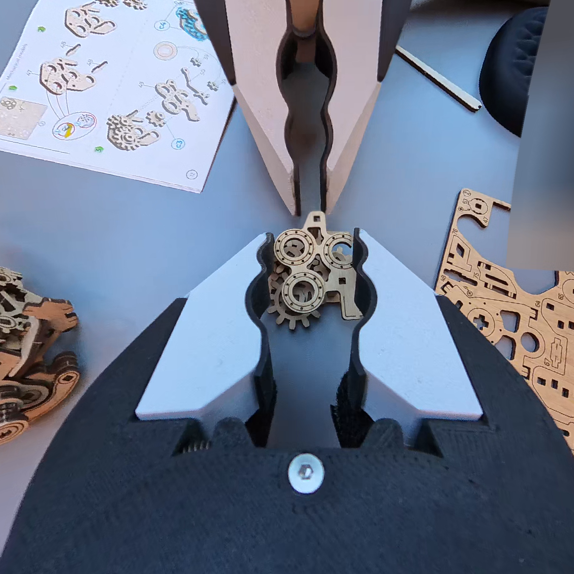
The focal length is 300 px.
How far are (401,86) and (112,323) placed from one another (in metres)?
0.235

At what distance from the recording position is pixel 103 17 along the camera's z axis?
0.672ft

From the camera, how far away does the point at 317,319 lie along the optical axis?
15.9 centimetres

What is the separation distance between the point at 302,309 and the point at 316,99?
0.492ft

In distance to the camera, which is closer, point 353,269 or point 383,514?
point 383,514

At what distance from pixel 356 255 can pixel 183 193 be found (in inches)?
4.40

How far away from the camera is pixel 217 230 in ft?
0.564

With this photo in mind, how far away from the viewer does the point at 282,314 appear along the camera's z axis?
0.496 feet

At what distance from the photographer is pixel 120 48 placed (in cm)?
20.1

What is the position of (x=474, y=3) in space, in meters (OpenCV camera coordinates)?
(0.158, -0.238, 0.222)

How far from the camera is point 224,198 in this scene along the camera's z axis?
17.7 centimetres

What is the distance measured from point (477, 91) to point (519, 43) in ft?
0.134

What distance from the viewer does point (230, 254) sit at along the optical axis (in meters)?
0.168

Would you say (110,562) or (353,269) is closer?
(110,562)

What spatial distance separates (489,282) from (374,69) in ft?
0.412

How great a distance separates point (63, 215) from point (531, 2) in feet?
1.272

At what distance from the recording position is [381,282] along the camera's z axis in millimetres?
97

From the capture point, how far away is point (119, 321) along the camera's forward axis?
0.160 m

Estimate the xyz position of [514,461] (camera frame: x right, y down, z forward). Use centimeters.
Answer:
(4.1, 3.1, 5.4)

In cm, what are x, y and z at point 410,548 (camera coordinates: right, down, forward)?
(1.8, 3.6, 4.4)
